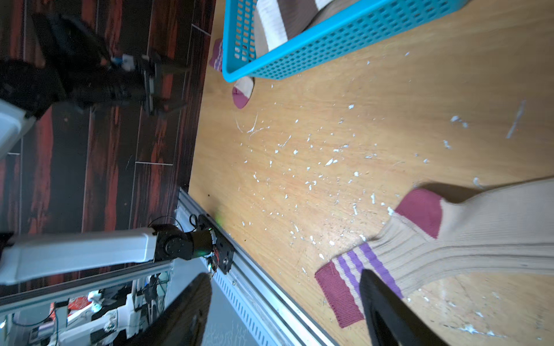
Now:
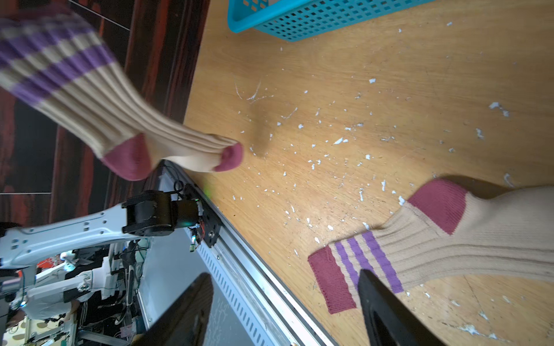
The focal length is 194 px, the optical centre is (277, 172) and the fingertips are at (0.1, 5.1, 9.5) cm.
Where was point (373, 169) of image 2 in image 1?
[362, 184]
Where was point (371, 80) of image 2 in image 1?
[350, 106]
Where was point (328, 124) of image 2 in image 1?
[319, 148]
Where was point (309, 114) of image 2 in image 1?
[301, 141]
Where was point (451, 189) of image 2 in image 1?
[428, 197]
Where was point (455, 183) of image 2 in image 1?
[431, 191]
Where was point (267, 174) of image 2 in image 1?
[270, 198]
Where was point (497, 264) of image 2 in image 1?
[480, 262]
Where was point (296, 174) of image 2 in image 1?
[296, 195]
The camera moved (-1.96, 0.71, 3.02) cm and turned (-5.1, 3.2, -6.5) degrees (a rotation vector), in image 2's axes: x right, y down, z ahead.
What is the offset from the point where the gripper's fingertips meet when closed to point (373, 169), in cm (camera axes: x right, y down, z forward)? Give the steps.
Same point in image 1: (362, 184)
Lens distortion: small
Corrected for the turn = (362, 184) rotated by (5.1, -3.2, 6.5) degrees = (348, 175)
Parallax in x = 348 - 373 = -25 px
Pixels from centre = 348 - 277 = 71 px
Depth = (focal length * move right - pixels from centre * move ahead) / parallax = (194 * (-1.96) - 71 * 3.02) / (-25) = (-380.24 - 214.42) / (-25) = -594.66 / (-25) = 23.8 cm
Right of the camera = (x - centre x) * depth / focal length = (373 - 277) * 23.8 / 194 = 11.8 cm
Down from the camera = (y - centre y) * depth / focal length = (169 - 172) * 23.8 / 194 = -0.4 cm
Offset = (right, down, depth) - fingertips = (11.8, -0.4, 23.8) - (0.1, 5.1, 9.5) = (11.7, -5.5, 14.3) cm
Between the fingers? no
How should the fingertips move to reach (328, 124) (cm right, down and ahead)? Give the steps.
Same point in image 1: (319, 148)
Lens distortion: small, but non-square pixels can throw off triangulation
Estimated depth: about 28.1 cm
Right of the camera: about 7.4 cm
Down from the camera: about -6.4 cm
Offset = (right, down, depth) - fingertips = (7.4, -6.4, 28.1) - (0.1, 5.1, 9.5) = (7.3, -11.5, 18.6) cm
Between the fingers? no
